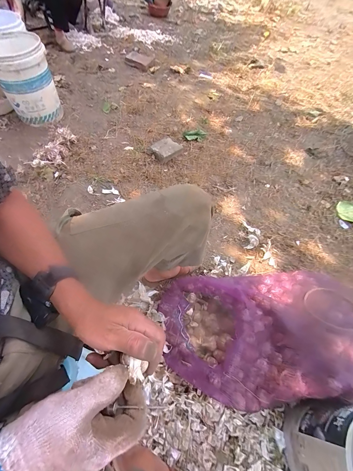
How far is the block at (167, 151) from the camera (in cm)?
120.2
